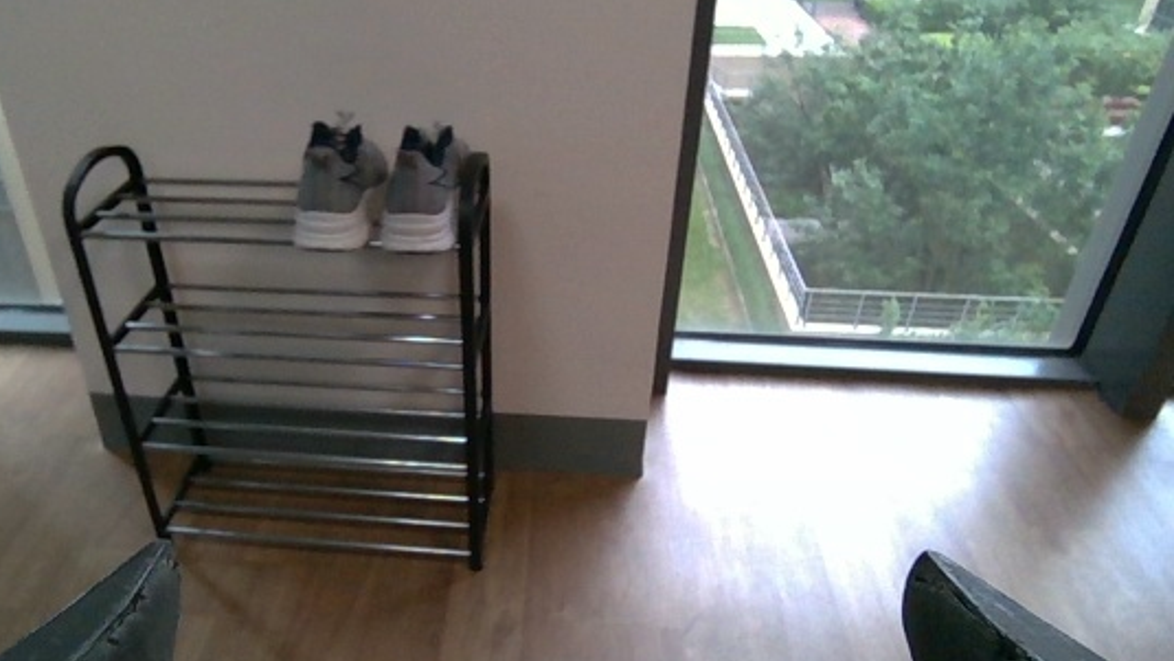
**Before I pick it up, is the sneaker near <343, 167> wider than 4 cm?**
yes

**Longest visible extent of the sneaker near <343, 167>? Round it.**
Somewhere around 14 cm.

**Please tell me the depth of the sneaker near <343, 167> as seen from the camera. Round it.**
That's 96 cm.

